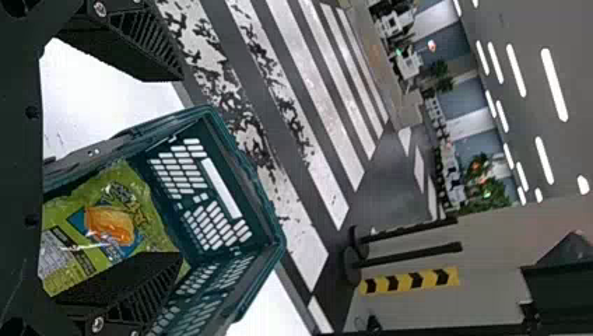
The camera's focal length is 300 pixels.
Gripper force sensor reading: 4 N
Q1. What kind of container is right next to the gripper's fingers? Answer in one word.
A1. Basket

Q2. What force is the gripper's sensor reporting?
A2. 4 N

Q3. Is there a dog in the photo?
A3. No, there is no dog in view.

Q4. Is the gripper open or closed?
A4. It is open.

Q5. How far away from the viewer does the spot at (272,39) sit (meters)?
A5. Close to 2.67 metres.

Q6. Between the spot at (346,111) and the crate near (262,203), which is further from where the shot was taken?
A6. That would be the spot at (346,111).

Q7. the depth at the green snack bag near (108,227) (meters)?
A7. Approximately 0.32 metres.

